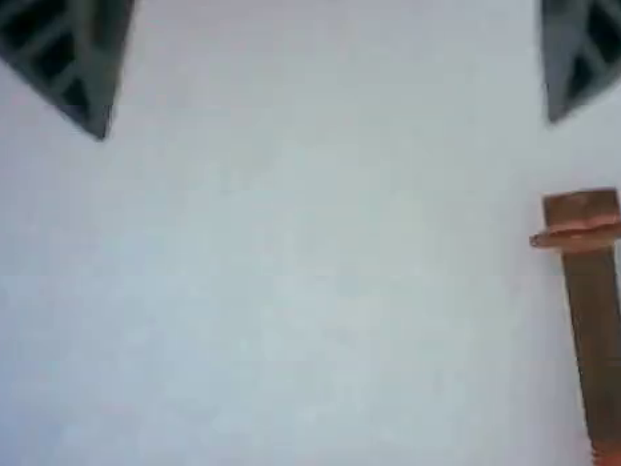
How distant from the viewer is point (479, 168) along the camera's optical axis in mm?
248

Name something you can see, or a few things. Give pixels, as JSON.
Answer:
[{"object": "loose bolt", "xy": [592, 352]}]

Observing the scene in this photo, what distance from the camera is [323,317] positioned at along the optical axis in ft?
0.840

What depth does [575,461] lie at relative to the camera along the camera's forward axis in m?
0.260

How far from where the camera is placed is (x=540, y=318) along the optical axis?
25.3 cm

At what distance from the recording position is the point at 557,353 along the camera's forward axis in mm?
255

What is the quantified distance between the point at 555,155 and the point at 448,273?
0.065 metres

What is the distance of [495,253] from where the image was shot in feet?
0.825

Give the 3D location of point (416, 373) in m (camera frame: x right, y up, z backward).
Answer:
(0.045, -0.060, -0.257)

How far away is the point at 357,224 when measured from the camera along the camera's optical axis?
0.827ft

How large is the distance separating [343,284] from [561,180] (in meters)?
0.100

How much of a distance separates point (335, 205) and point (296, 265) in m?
0.030

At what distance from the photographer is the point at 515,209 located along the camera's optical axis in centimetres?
24.9

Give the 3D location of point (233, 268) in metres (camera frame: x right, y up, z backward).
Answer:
(-0.032, -0.015, -0.255)

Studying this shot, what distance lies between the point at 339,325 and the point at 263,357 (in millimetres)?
35
